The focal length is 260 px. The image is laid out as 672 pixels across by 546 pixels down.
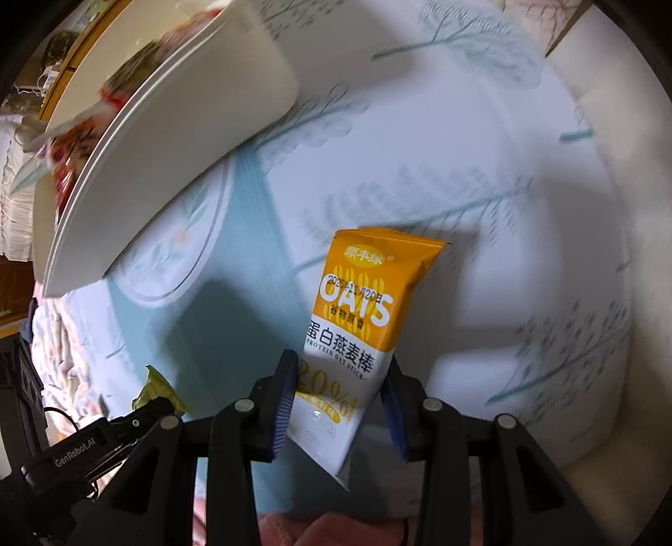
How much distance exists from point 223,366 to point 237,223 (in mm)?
89

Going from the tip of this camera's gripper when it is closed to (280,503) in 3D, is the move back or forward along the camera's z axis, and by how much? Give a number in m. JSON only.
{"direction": "forward", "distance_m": 0.038}

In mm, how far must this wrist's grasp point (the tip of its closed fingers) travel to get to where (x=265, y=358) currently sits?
43

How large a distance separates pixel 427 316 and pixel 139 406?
0.172m

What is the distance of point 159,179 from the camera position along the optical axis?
130 mm

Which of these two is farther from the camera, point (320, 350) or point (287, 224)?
point (287, 224)

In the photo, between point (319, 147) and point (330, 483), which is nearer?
point (319, 147)

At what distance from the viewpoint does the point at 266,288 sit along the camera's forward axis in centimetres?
12.9

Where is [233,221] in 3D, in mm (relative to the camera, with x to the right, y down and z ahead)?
(-57, -36, 128)

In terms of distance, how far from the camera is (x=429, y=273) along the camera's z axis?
10.9 centimetres

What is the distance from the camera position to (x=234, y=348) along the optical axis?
142 mm

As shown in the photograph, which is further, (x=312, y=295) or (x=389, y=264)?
(x=312, y=295)

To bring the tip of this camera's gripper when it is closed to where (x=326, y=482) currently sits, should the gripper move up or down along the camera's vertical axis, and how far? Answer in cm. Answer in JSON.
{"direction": "down", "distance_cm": 10.3}

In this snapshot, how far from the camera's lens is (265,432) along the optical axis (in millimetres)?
66

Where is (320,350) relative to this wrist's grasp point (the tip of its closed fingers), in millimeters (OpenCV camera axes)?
(-8, -13, -31)

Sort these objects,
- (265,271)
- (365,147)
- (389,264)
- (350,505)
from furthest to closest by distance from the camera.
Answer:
1. (350,505)
2. (265,271)
3. (365,147)
4. (389,264)

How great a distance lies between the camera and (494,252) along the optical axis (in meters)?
0.100

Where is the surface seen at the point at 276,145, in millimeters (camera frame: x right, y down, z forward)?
(-32, -74, 115)

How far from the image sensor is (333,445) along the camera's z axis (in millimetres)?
95

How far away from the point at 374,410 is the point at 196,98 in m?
0.186

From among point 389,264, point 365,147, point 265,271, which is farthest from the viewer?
point 265,271

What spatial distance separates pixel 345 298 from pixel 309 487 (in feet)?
0.531

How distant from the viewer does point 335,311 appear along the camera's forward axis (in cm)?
9.4

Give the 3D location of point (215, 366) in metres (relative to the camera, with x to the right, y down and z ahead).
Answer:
(-0.080, 0.050, 0.149)

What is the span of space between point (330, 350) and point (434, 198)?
7.8 centimetres

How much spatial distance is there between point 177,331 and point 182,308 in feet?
0.065

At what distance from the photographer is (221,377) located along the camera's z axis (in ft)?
0.489
